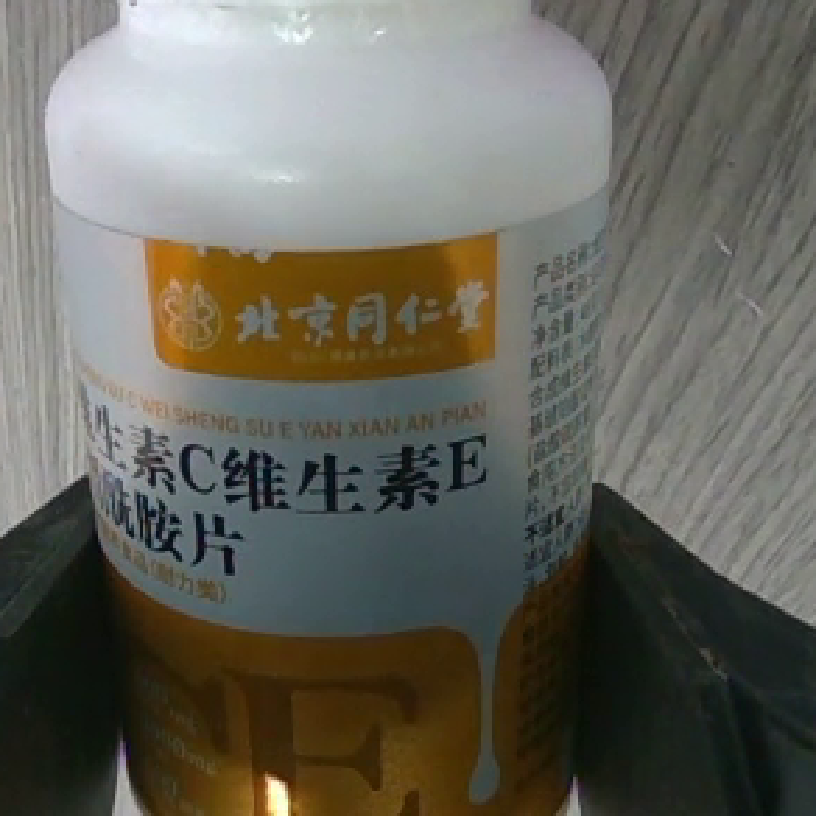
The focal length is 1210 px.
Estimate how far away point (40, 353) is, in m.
0.244
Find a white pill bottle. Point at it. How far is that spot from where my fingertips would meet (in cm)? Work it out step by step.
Where the fingertips would meet: at (339, 487), depth ≈ 14.9 cm
White pill bottle: at (328, 124), depth ≈ 8.6 cm
Forward = object depth − fingertip depth = 8.6 − 14.9 = -6.3 cm
Right of the fingertips ≈ 0.1 cm
Down from the fingertips ≈ -3.4 cm
Total distance = √(forward² + right² + down²) = √((-6.3)² + 0.1² + (-3.4)²) = 7.2 cm
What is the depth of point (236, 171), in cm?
8.7
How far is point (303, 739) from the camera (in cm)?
10.6
